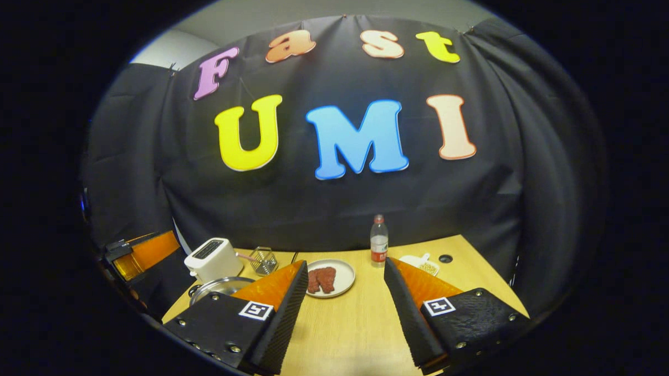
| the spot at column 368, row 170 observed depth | 635 mm. |
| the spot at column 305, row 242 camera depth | 732 mm. |
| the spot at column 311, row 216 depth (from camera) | 699 mm. |
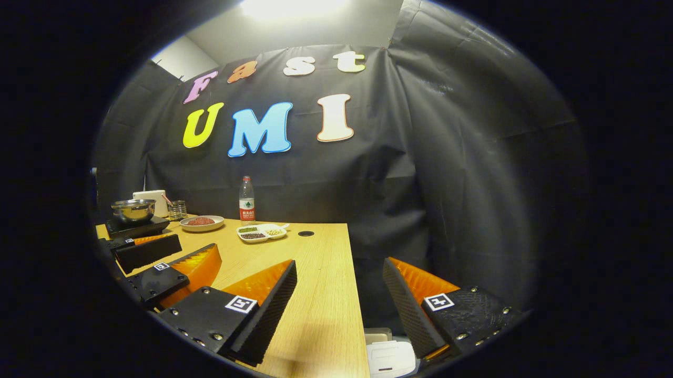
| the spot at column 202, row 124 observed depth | 680 mm. |
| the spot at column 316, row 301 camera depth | 191 mm. |
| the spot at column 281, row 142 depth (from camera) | 713 mm. |
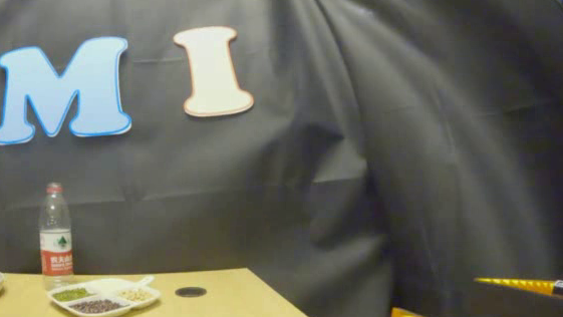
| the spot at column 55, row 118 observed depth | 602 mm. |
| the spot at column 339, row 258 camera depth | 762 mm. |
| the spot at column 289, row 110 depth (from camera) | 813 mm. |
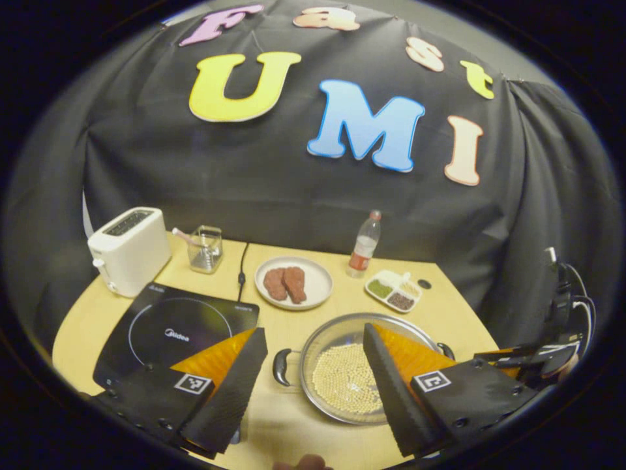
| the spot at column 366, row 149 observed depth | 570 mm. |
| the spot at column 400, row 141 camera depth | 559 mm. |
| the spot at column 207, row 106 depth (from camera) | 452 mm. |
